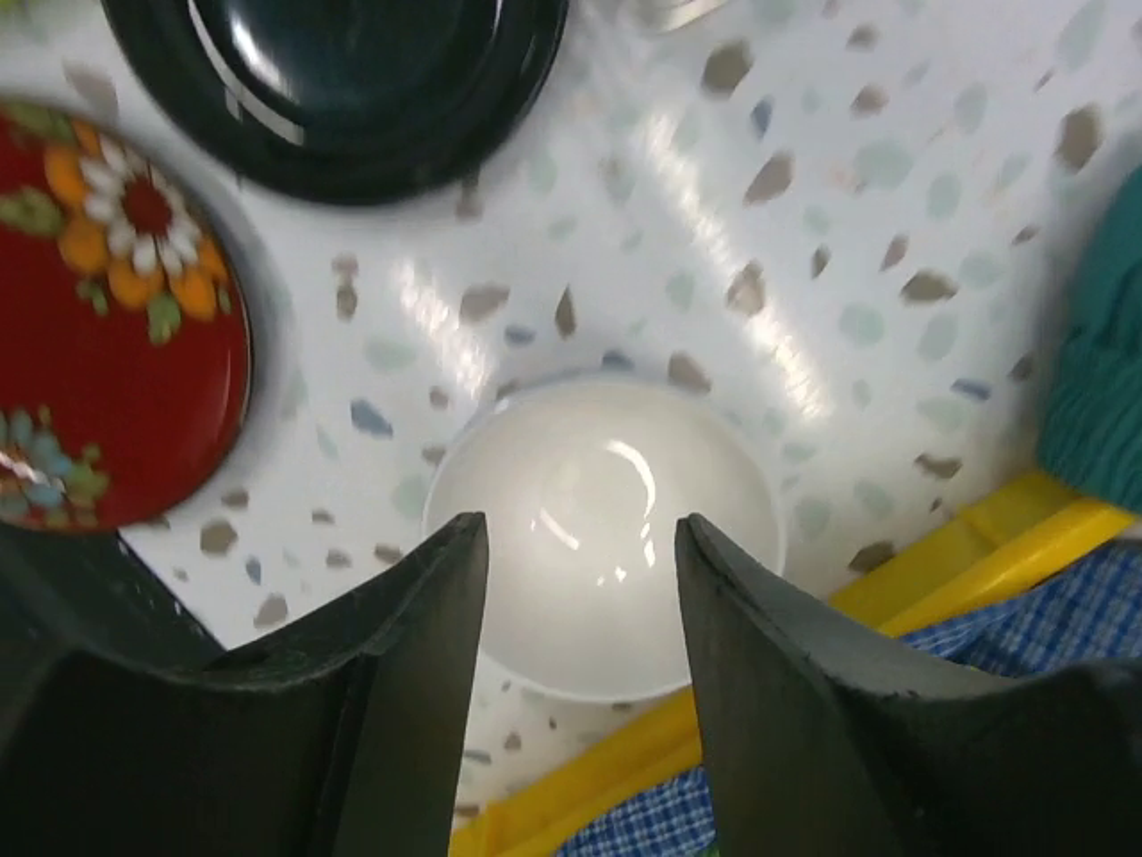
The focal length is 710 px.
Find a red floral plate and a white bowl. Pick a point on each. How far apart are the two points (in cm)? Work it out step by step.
Red floral plate: pixel (125, 334), depth ~ 26.5 cm
White bowl: pixel (584, 468), depth ~ 29.0 cm
Gap in the image plane ~ 18.3 cm
Depth gap = 29.0 - 26.5 = 2.5 cm
Distance = sqrt(gap in the image plane**2 + depth gap**2) = sqrt(18.3**2 + 2.5**2) = 18.5 cm
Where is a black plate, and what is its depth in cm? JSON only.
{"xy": [156, 36], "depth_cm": 22.4}
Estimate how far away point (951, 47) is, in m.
0.241
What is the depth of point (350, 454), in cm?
28.9
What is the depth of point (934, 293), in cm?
26.7
